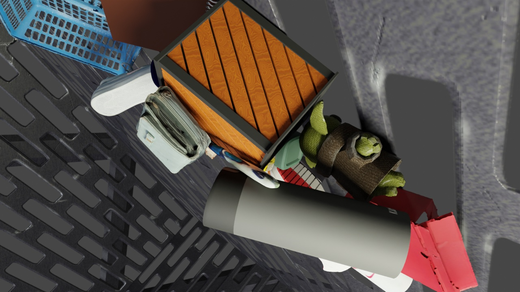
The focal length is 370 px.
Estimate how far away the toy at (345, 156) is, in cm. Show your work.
Edges: (307, 123), (401, 187)
True span across the line of sight ≈ 15.8 cm
Apparent span = sqrt((401 - 307)^2 + (187 - 123)^2) = 114 px
Distance from the camera = focal length * true span / apparent span = 370 * 15.8 / 114 = 51.3 cm
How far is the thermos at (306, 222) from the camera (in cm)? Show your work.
Edges: (208, 195), (409, 247)
True span across the line of sight ≈ 26.3 cm
Apparent span = sqrt((409 - 208)^2 + (247 - 195)^2) = 208 px
Distance from the camera = focal length * true span / apparent span = 370 * 26.3 / 208 = 46.8 cm
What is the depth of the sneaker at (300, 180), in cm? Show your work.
Edges: (289, 168), (346, 270)
True span across the line of sight ≈ 21.6 cm
Apparent span = sqrt((346 - 289)^2 + (270 - 168)^2) = 117 px
Distance from the camera = focal length * true span / apparent span = 370 * 21.6 / 117 = 68.3 cm
